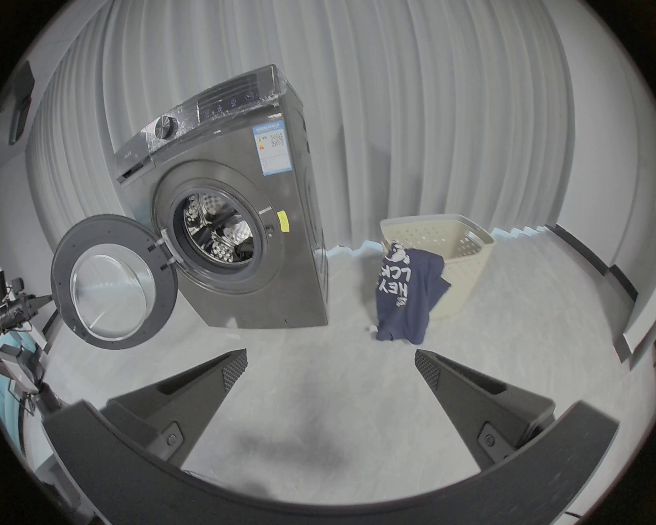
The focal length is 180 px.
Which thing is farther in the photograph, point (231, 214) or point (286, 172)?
point (231, 214)

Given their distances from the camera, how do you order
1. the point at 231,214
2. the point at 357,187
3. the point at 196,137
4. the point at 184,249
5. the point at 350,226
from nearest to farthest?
the point at 196,137 → the point at 184,249 → the point at 231,214 → the point at 357,187 → the point at 350,226

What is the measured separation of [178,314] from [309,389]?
2.941ft

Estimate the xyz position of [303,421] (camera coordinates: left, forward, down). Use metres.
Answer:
(0.074, 0.443, 0.491)

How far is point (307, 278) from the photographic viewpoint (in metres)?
0.55

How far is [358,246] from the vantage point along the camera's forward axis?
114.4cm

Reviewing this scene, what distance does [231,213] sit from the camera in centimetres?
72.3

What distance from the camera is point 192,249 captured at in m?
0.55

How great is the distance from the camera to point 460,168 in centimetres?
82.0

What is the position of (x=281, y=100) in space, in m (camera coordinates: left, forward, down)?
(0.092, 0.278, -0.325)

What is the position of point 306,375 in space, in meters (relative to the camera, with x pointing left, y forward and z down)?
(0.073, 0.568, 0.398)

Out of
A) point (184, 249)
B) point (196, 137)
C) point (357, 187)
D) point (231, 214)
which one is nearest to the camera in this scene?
point (196, 137)

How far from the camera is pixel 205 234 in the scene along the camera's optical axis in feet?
2.35

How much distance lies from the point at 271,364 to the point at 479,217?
4.953 ft

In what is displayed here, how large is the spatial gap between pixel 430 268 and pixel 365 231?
70.6 cm

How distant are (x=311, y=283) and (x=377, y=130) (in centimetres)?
80.3

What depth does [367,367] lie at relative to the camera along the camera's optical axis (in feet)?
1.86

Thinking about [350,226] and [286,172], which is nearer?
[286,172]

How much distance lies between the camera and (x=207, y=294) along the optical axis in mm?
611

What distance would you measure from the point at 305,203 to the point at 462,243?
25.69 inches

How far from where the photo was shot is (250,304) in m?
0.63

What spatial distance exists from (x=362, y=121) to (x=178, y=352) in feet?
4.80

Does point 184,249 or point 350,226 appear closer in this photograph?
point 184,249
